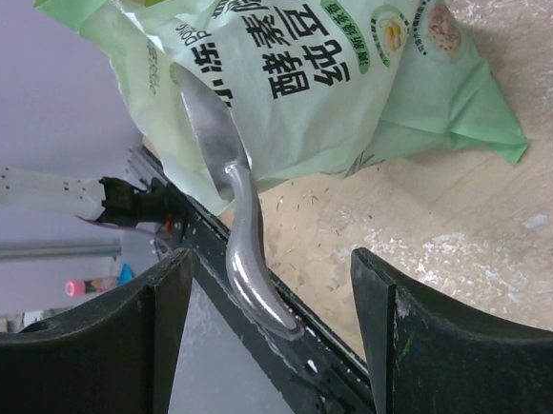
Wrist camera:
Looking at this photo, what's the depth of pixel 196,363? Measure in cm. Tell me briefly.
Pixel 196,363 appears at a camera distance of 68.8 cm.
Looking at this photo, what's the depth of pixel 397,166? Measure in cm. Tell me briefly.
Pixel 397,166 appears at a camera distance of 36.9 cm.
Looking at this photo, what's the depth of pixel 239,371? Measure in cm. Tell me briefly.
Pixel 239,371 appears at a camera distance of 57.2 cm.
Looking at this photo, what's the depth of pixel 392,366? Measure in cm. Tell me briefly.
Pixel 392,366 appears at a camera distance of 9.8 cm.
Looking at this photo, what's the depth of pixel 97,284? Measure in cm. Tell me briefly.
Pixel 97,284 appears at a camera distance of 102.8 cm.
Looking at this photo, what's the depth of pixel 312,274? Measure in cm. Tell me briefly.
Pixel 312,274 appears at a camera distance of 46.2 cm.
